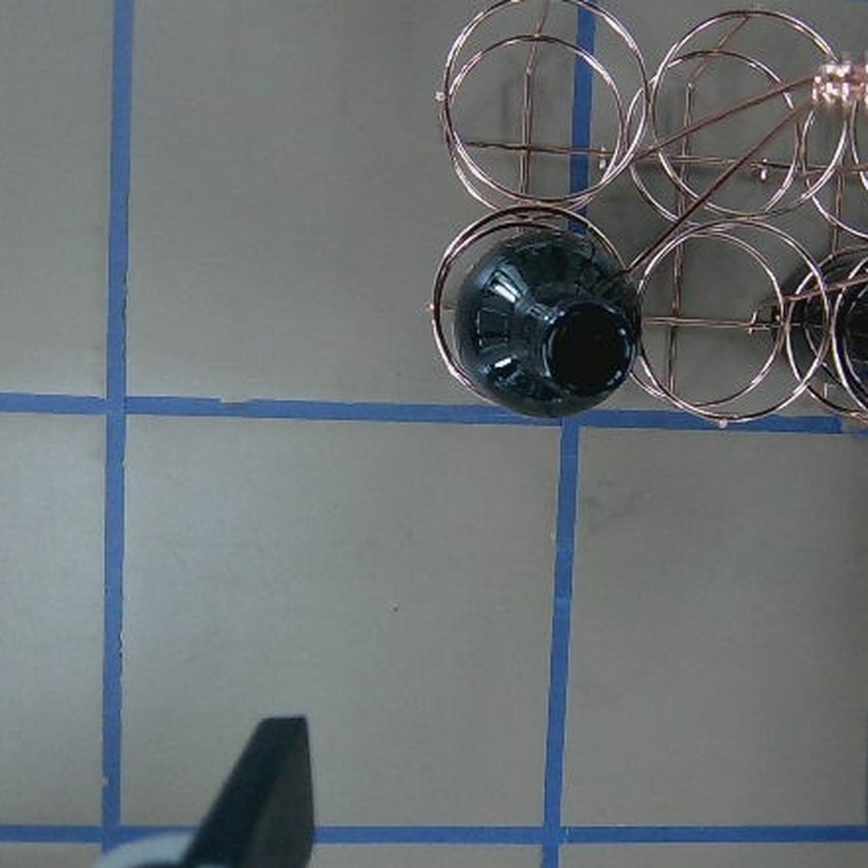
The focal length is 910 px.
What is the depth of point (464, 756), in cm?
50.9
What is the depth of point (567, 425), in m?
0.500
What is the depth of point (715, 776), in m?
0.519
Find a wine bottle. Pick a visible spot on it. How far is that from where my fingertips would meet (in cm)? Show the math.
Where the fingertips would meet: pixel (584, 731), depth: about 16.0 cm
Wine bottle: pixel (521, 290), depth: about 32.3 cm
Ahead = object depth - fingertip depth = 32.3 - 16.0 = 16.3 cm
Right of the fingertips: about -1.1 cm
Down from the fingertips: about -9.5 cm
Distance = sqrt(ahead^2 + right^2 + down^2) = sqrt(16.3^2 + (-1.1)^2 + (-9.5)^2) = 18.9 cm
